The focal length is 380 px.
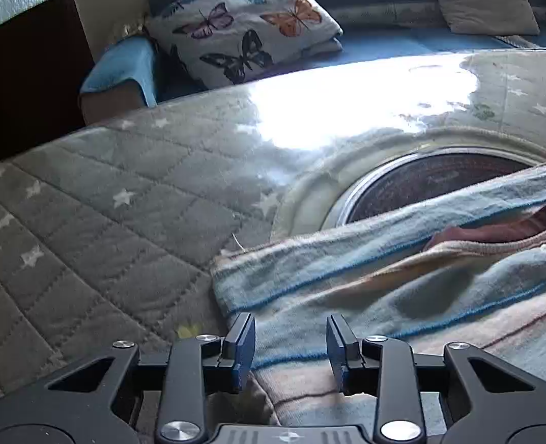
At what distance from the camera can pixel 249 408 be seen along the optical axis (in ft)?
0.527

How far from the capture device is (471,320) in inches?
7.09

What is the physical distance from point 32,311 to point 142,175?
0.528ft

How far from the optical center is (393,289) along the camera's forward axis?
0.203 metres

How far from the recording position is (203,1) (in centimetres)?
126.7

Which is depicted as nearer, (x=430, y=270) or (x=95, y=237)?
(x=430, y=270)

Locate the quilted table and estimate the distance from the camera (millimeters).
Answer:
[85,199], 329 millimeters

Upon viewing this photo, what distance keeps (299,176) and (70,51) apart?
74.09 inches

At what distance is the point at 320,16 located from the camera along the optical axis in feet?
4.337

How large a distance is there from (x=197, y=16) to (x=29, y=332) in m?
1.336

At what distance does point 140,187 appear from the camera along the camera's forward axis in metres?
0.327

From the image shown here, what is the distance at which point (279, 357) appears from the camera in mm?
174

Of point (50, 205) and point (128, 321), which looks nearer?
point (128, 321)

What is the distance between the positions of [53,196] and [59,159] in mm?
80

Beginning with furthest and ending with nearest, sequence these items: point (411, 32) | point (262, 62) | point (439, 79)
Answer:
point (411, 32) > point (262, 62) > point (439, 79)

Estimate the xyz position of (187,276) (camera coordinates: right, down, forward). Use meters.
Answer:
(-0.057, 0.035, 0.244)

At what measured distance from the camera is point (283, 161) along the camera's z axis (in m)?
0.323

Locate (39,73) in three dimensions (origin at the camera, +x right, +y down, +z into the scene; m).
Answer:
(-1.286, -0.817, 1.674)
